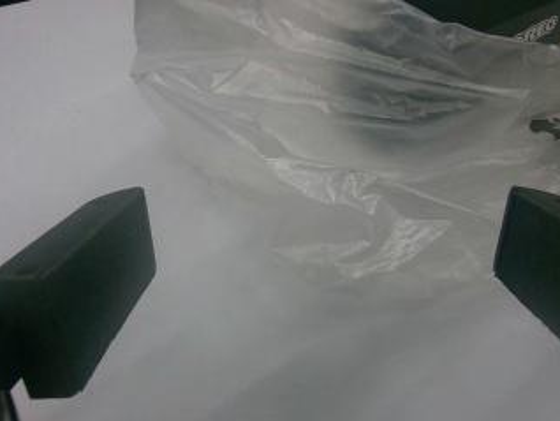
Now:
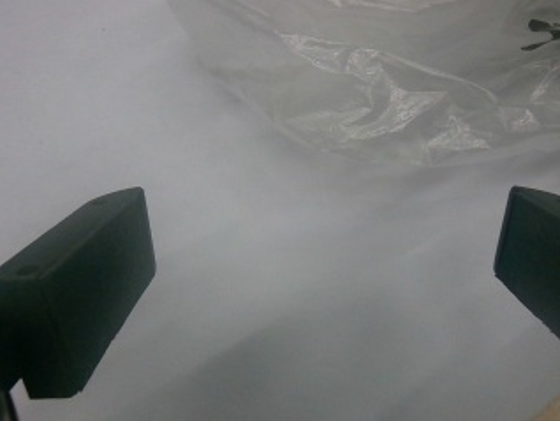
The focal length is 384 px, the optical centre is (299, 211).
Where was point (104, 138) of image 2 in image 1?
hidden
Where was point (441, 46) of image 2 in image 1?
[439, 152]
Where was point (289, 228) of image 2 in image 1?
[283, 361]
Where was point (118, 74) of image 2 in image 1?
[94, 165]
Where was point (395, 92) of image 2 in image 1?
[397, 221]
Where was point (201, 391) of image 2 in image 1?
out of view
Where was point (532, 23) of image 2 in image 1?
[533, 124]
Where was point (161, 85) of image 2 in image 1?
[139, 177]
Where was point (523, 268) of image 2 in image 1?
on the gripper
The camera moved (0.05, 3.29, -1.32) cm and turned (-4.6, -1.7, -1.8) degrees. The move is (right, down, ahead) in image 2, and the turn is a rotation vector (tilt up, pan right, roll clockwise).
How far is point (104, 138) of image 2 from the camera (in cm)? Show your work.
Match in image 1: hidden, so can't triangulate
Depth: about 17.9 cm
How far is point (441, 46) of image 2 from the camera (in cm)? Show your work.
Match in image 1: (439, 152)
Lens distortion: small
Corrected for the turn = (439, 152) rotated by (4.6, 1.7, 1.8) degrees = (457, 124)
Parallax in y = 124 - 46 = 78 px
Pixels from centre = 124 - 211 = -87 px
Depth = (focal length * move down - pixels from centre * move ahead) / parallax = (384 * 3.29 - (-87) * (-1.32)) / 78 = (1263.36 - 114.84) / 78 = 1148.52 / 78 = 14.7 cm
